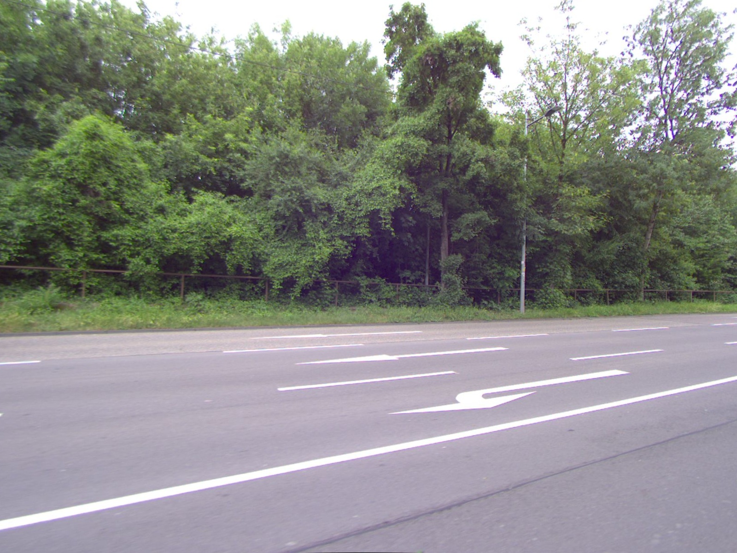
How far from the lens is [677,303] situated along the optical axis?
23271mm

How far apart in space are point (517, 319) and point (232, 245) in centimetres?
1003

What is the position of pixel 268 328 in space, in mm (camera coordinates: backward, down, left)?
(-11858, 1315, 2630)

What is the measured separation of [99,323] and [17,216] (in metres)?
3.54

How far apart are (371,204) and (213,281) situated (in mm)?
5748

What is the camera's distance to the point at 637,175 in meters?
20.2

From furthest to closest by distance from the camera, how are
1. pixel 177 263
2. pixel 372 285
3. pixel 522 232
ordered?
1. pixel 522 232
2. pixel 372 285
3. pixel 177 263

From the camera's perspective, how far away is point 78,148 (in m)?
11.9

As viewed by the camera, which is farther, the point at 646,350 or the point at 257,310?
the point at 257,310

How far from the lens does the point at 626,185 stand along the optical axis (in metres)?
24.5

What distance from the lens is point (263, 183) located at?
53.8 feet

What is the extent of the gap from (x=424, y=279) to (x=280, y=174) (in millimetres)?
7168

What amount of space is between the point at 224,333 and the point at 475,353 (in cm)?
583

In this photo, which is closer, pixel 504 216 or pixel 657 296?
pixel 504 216

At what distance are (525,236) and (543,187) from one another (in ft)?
7.72

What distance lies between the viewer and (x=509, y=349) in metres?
9.40

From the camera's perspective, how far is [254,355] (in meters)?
8.09

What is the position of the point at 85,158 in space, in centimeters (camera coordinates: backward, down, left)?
(-1202, -302, 751)

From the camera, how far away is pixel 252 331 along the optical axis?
1133 cm

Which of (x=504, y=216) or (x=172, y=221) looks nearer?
(x=172, y=221)

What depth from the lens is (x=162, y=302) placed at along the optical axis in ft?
41.8

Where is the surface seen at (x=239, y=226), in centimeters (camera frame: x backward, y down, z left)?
(-1366, -145, 390)

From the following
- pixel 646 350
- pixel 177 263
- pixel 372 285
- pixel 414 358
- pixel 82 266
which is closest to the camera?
pixel 414 358
